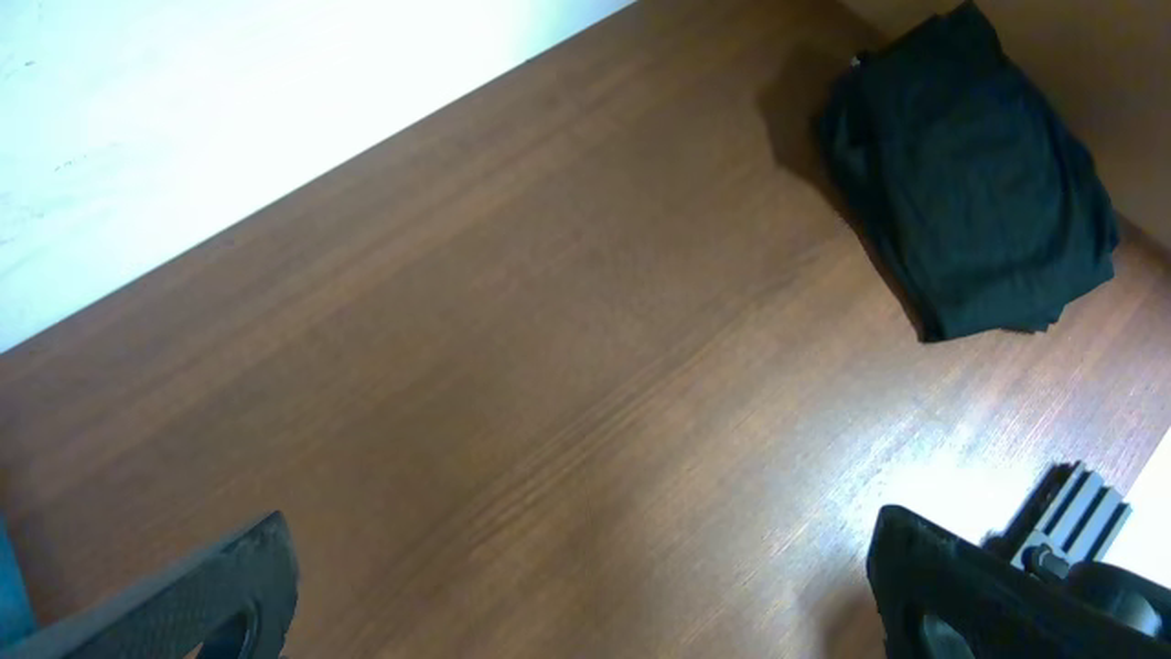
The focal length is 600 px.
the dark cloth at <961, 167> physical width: 25 centimeters
